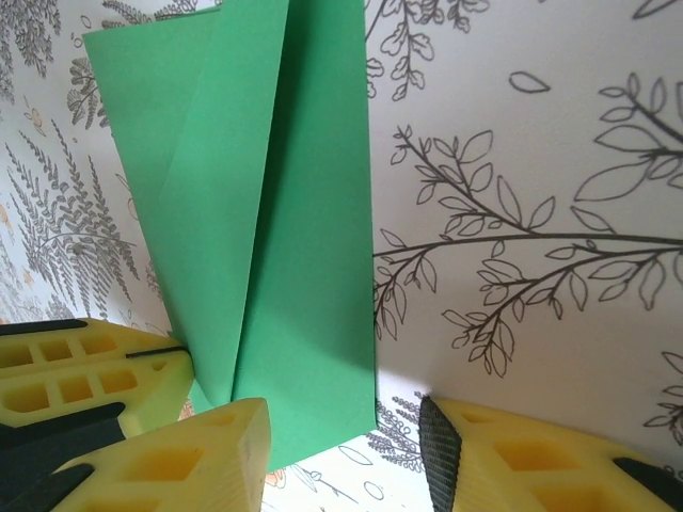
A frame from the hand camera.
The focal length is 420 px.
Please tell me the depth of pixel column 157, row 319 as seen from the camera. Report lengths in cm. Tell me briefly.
Depth: 16.7 cm.
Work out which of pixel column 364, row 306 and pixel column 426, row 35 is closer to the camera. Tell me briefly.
Pixel column 426, row 35, I think.
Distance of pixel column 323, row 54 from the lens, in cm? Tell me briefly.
7.6 cm.
